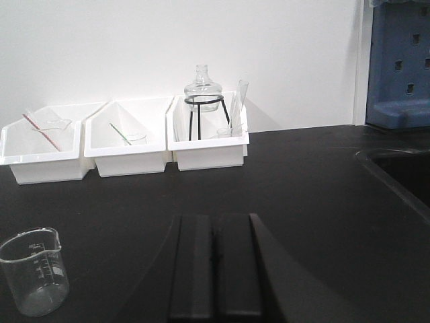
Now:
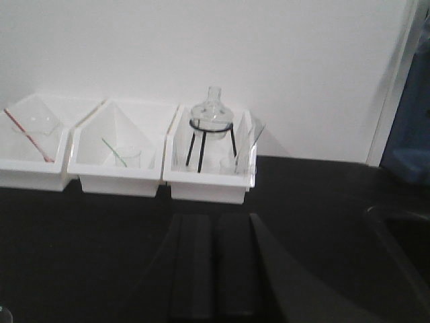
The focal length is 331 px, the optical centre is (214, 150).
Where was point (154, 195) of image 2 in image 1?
[163, 170]
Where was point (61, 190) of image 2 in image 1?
[81, 178]
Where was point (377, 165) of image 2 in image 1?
[363, 124]
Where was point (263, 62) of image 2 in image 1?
[242, 45]
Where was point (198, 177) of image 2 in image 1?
[199, 143]
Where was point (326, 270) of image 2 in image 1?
[322, 196]
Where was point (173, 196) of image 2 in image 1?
[179, 168]
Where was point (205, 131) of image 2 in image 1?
[199, 103]
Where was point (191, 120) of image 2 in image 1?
[186, 99]
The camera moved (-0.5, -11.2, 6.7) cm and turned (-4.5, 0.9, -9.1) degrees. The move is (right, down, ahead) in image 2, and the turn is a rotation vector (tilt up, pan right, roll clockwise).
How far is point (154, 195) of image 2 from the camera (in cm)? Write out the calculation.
Match in image 1: (163, 170)
Lens distortion: small
Without the rotation = (163, 170) rotated by (4.5, -0.9, 9.1) degrees = (157, 135)
Disparity in y = 135 − 195 = -60 px
Pixels from centre = 135 − 150 = -15 px
Depth = (focal length × move down − pixels from centre × move ahead) / disparity = (331 × (-11.2) − (-15) × 6.7) / (-60) = (-3707.2 − (-100.5)) / (-60) = -3606.7 / (-60) = 60.1 cm
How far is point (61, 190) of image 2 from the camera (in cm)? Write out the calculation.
Match in image 1: (81, 178)
Lens distortion: small
Without the rotation = (81, 178) rotated by (4.5, -0.9, 9.1) degrees = (74, 130)
Disparity in y = 130 − 190 = -60 px
Pixels from centre = 130 − 150 = -20 px
Depth = (focal length × move down − pixels from centre × move ahead) / disparity = (331 × (-11.2) − (-20) × 6.7) / (-60) = (-3707.2 − (-134)) / (-60) = -3573.2 / (-60) = 59.6 cm
